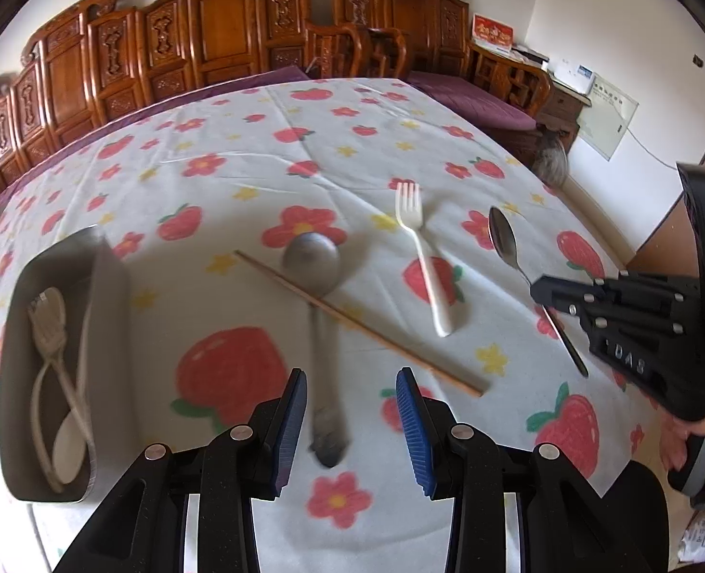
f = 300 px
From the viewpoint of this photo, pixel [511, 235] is 19.3cm away.
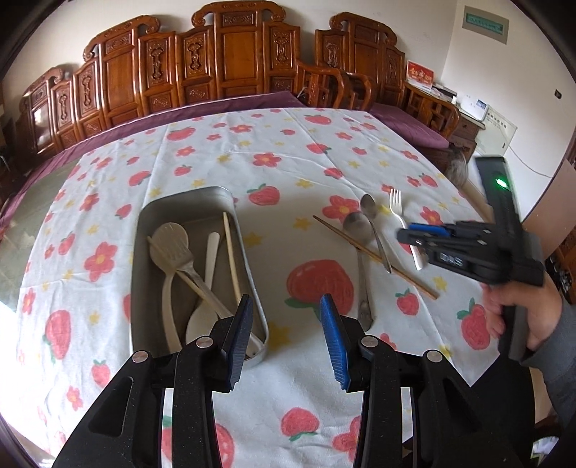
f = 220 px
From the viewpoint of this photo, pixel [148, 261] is 23.0cm away.
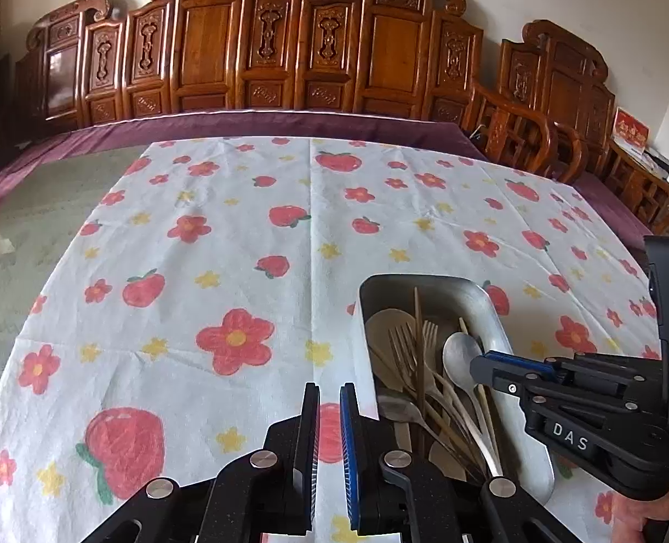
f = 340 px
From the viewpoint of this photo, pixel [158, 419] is 22.0cm away.
